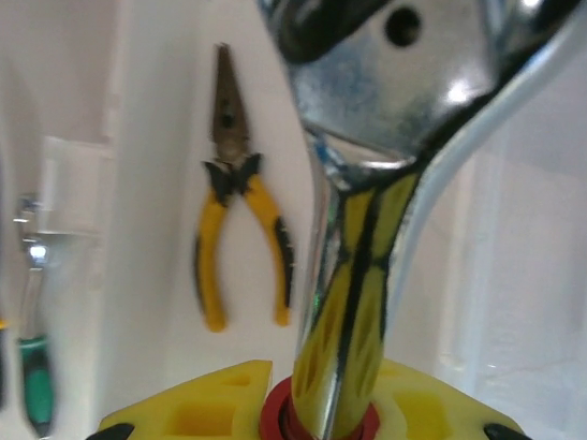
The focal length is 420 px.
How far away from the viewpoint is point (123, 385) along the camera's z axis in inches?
8.14

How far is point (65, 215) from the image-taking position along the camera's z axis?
208mm

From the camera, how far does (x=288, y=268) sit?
23.2 cm

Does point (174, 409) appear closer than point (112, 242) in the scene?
Yes

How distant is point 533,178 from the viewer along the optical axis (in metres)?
0.218

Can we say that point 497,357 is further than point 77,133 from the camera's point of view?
No

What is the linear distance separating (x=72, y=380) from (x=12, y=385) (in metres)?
0.043

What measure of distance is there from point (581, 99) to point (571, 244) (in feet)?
0.246

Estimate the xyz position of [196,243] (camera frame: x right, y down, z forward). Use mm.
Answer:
(-55, 13, 240)

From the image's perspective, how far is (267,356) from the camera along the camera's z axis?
9.50 inches

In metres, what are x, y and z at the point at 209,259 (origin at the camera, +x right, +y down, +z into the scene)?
(-0.047, 0.022, 0.239)

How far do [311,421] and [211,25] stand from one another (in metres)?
0.236

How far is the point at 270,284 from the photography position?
0.240 metres

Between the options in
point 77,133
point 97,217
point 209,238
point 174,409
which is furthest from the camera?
point 77,133

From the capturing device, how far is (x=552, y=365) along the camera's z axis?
0.218 metres

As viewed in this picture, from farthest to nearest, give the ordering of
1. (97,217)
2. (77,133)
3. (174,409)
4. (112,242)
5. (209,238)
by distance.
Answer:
(77,133)
(209,238)
(97,217)
(112,242)
(174,409)

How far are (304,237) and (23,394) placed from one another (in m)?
0.196

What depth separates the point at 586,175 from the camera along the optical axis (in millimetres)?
214

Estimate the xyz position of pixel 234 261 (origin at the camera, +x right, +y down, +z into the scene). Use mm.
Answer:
(-34, 24, 243)

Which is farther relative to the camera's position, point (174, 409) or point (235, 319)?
point (235, 319)

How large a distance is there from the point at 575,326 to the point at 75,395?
0.295m

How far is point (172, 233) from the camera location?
0.249 meters
